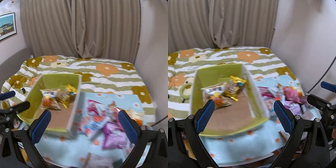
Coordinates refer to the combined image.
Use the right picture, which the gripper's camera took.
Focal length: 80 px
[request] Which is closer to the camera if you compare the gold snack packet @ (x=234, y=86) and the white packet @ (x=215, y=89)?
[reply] the white packet
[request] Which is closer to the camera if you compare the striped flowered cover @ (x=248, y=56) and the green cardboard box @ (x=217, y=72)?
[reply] the green cardboard box
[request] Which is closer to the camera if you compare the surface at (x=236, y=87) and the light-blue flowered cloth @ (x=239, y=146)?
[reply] the light-blue flowered cloth @ (x=239, y=146)
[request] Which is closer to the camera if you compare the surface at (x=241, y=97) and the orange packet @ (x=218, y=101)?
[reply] the orange packet @ (x=218, y=101)
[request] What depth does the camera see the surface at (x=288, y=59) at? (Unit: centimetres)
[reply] about 110.7 centimetres
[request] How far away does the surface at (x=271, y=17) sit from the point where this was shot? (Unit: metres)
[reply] about 1.017 metres
